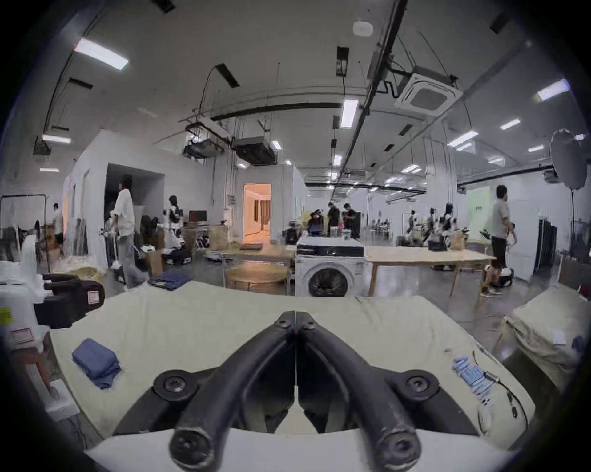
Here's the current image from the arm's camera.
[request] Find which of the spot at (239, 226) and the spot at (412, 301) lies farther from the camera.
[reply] spot at (239, 226)
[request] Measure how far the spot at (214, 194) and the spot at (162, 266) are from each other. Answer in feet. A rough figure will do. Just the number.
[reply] 12
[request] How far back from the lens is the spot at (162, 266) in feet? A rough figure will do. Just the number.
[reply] 10
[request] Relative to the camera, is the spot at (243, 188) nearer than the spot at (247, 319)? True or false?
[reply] False.
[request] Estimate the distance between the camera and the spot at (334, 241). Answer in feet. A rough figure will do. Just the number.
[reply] 5
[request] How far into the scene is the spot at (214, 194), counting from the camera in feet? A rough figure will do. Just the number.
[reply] 19
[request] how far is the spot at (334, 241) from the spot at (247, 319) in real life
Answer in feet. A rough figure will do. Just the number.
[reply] 4
